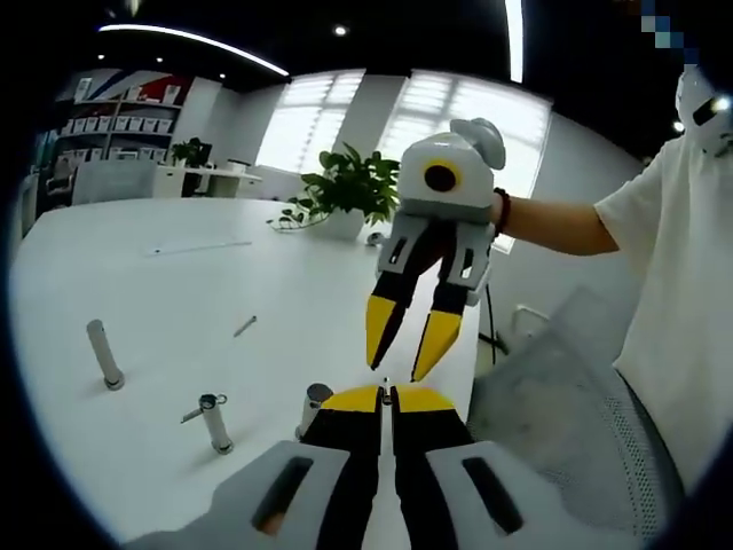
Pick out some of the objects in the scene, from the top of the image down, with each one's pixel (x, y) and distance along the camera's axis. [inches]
- black computer monitor: [202, 157]; 94.7 in
- green potted plant: [351, 191]; 31.8 in
- metal cylinder: [317, 393]; 6.0 in
- metal cylinder: [221, 441]; 4.7 in

